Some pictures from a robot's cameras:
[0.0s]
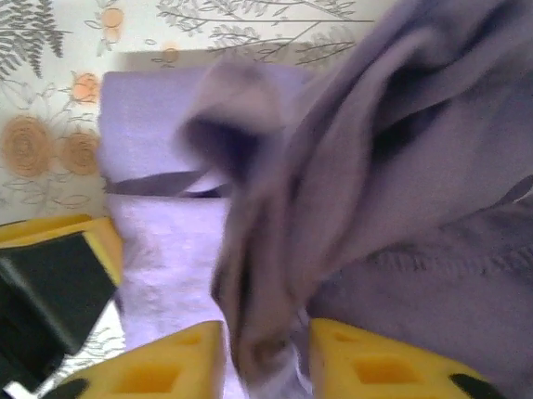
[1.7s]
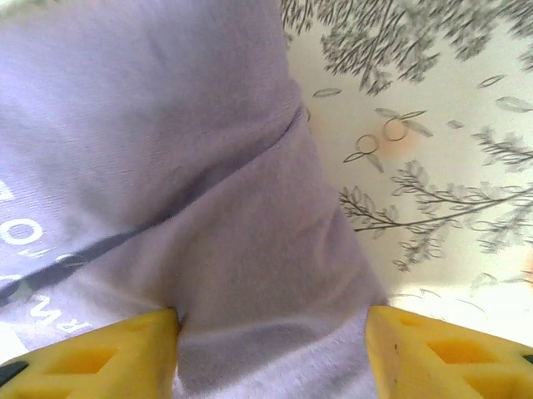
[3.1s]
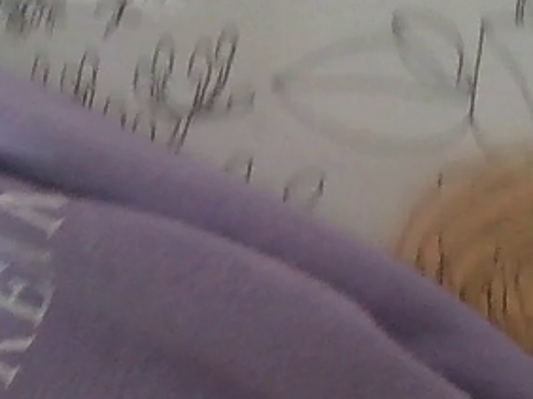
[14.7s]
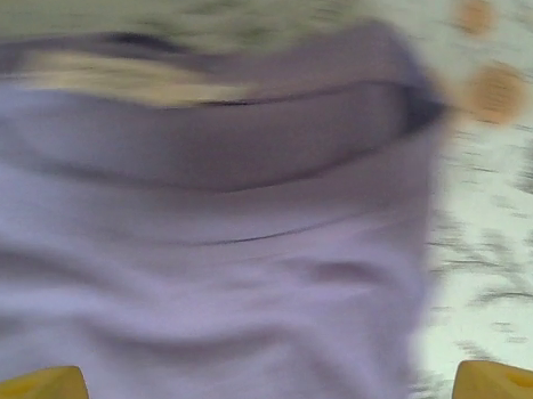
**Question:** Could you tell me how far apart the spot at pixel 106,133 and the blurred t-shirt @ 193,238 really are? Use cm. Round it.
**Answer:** Taking depth into account, the spot at pixel 106,133 and the blurred t-shirt @ 193,238 are 6cm apart.

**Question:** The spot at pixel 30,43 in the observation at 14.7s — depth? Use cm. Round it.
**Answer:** Seen from the camera, the spot at pixel 30,43 in the observation at 14.7s lies at a depth of 18cm.

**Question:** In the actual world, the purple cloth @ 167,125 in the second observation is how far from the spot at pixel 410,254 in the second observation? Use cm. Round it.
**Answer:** As the crow flies, the purple cloth @ 167,125 in the second observation to the spot at pixel 410,254 in the second observation is 8cm.

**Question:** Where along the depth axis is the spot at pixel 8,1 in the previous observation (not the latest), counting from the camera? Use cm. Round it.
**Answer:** The spot at pixel 8,1 in the previous observation (not the latest) is at a depth of 11cm.

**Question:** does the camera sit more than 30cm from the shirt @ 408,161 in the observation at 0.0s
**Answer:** no

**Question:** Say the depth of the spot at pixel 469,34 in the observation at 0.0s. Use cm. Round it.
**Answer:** The z-distance from the camera to the spot at pixel 469,34 in the observation at 0.0s is 15cm.

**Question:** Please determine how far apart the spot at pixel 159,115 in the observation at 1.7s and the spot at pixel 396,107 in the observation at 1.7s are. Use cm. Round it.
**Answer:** The actual distance between the spot at pixel 159,115 in the observation at 1.7s and the spot at pixel 396,107 in the observation at 1.7s is close to 7cm.

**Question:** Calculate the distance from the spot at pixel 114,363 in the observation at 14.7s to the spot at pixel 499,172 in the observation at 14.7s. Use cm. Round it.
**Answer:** The direct distance between the spot at pixel 114,363 in the observation at 14.7s and the spot at pixel 499,172 in the observation at 14.7s works out to 19cm.

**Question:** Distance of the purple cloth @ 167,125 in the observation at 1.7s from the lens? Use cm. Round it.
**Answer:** The photo places the purple cloth @ 167,125 in the observation at 1.7s at a depth of 9cm.

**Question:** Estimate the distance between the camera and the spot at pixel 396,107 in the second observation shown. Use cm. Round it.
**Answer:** The depth of the spot at pixel 396,107 in the second observation shown is 10cm.

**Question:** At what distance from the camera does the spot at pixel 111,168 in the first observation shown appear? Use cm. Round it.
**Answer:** As far as I can tell, the spot at pixel 111,168 in the first observation shown is 21cm from the camera.

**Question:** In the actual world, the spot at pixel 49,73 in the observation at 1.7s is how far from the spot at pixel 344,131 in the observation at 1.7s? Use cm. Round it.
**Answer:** distance from the spot at pixel 49,73 in the observation at 1.7s to the spot at pixel 344,131 in the observation at 1.7s is roughly 9cm

